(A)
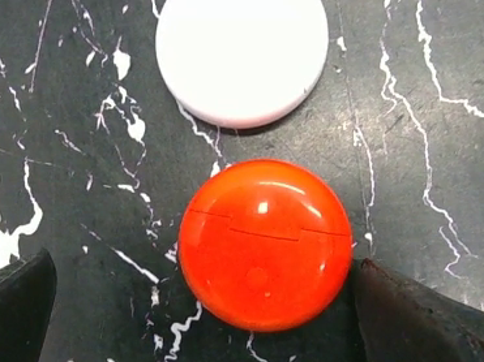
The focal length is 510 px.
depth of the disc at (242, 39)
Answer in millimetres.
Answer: Approx. 145 mm
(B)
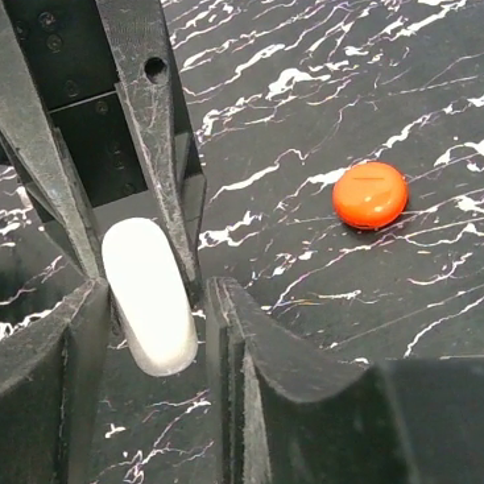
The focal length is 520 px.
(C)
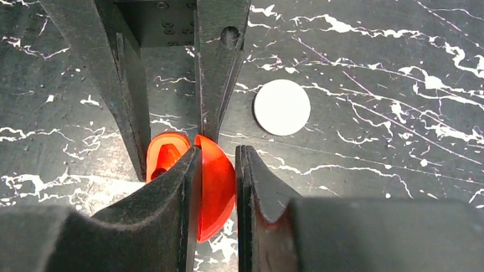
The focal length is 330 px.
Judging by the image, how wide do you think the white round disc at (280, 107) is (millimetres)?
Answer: Approx. 51 mm
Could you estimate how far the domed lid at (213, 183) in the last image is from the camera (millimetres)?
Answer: Approx. 138 mm
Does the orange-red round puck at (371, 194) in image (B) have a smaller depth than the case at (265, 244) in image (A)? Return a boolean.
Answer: False
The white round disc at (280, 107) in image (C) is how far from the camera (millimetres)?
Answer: Approx. 291 mm
